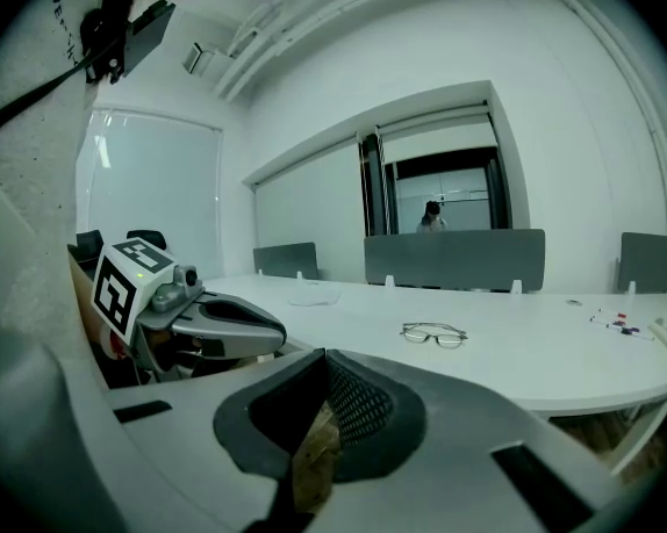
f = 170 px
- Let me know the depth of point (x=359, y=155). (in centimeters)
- The camera sees point (x=359, y=155) at a depth of 112.1 cm.
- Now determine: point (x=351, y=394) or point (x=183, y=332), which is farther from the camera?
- Of the pair point (x=351, y=394) and point (x=183, y=332), the one farther out is point (x=183, y=332).
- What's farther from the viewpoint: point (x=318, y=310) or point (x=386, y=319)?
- Checking point (x=318, y=310) against point (x=386, y=319), the farther from the camera turns out to be point (x=318, y=310).
